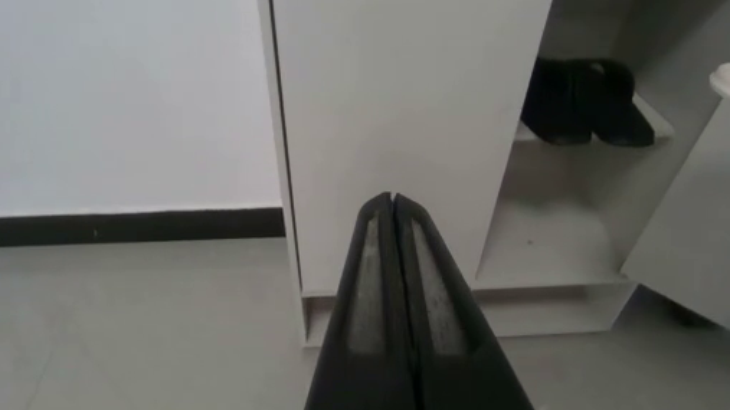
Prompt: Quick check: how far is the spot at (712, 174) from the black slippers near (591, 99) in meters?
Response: About 0.170 m apart.

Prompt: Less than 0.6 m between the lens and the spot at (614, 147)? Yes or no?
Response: No

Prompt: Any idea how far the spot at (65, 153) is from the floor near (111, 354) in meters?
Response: Just about 0.345 m.

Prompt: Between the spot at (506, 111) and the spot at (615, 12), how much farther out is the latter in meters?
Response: 0.241 m more distance.

